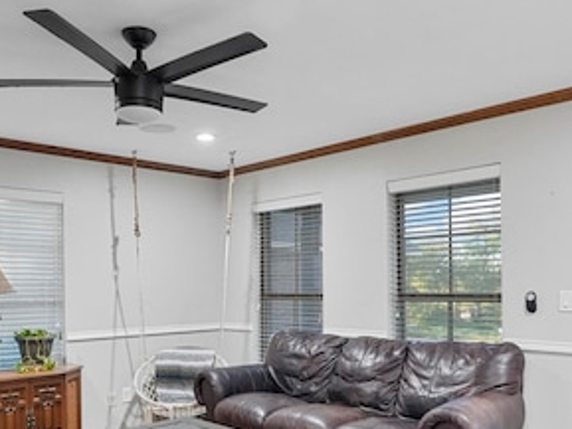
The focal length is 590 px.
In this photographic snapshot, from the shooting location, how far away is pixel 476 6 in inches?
101

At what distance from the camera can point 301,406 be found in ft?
12.9

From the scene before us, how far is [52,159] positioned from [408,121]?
112 inches

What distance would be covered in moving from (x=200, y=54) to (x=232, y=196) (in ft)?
11.9

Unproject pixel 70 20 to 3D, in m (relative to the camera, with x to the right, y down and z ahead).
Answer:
(-0.91, -0.81, 2.58)

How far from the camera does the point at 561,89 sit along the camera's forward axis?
12.0ft

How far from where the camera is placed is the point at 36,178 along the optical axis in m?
4.79

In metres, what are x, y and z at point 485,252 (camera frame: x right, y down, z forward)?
(1.37, 0.27, 4.07)

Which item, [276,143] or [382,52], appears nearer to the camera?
[382,52]

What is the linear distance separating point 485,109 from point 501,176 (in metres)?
0.46

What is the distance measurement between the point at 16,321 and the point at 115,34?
2.83 meters

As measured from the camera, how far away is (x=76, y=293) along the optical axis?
193 inches

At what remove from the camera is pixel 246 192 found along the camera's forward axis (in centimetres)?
586

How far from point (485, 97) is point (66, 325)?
3.61 metres

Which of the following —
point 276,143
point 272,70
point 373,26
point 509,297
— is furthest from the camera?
point 276,143

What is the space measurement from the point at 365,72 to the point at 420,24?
62cm

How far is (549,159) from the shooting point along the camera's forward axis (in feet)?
12.3

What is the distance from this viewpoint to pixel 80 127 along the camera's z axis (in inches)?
169

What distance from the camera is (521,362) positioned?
360 cm

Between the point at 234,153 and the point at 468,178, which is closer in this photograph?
the point at 468,178

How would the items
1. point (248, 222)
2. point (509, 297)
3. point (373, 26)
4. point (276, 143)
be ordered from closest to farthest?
point (373, 26) < point (509, 297) < point (276, 143) < point (248, 222)

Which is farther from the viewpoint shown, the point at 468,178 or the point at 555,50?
the point at 468,178

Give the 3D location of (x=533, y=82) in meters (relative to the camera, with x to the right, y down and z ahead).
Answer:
(1.42, -0.75, 3.51)
